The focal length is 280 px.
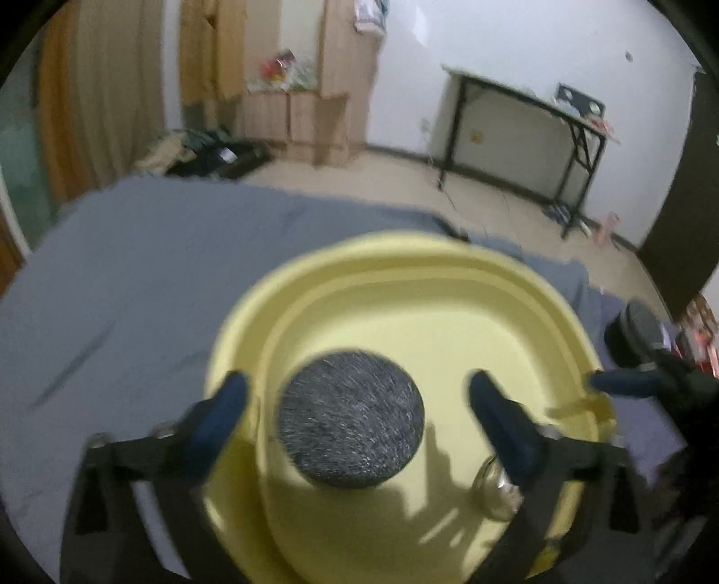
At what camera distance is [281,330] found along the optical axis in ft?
0.540

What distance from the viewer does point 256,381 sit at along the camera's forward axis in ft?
0.456

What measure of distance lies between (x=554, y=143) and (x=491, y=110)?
48.2 centimetres

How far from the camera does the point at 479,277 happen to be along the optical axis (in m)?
0.198

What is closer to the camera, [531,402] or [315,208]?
[531,402]

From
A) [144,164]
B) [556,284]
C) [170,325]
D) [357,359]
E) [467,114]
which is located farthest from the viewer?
[467,114]

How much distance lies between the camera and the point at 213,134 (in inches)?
48.56

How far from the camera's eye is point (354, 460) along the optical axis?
0.094 m

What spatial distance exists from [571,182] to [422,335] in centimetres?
202.5

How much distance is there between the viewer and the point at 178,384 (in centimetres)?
14.1

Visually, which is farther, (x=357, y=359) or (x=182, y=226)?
(x=182, y=226)

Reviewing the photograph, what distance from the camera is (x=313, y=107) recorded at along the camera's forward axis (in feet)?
4.053

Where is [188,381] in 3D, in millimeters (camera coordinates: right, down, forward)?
(-108, 57, 144)

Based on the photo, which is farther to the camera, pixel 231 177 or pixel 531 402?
pixel 231 177

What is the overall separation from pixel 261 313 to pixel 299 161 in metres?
1.575

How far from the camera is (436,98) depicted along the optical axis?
1.376 metres

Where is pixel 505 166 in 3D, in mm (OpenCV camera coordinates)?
(985, -839, 1516)

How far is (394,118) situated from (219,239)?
1739 mm

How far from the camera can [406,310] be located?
19.9 centimetres

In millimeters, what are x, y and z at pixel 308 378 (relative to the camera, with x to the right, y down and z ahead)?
(-22, 38, 114)

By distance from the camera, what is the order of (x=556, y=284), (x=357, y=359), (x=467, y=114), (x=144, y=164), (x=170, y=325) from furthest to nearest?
(x=467, y=114), (x=144, y=164), (x=556, y=284), (x=170, y=325), (x=357, y=359)

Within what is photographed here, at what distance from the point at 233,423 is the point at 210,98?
1.679m

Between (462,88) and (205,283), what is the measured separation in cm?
144.2
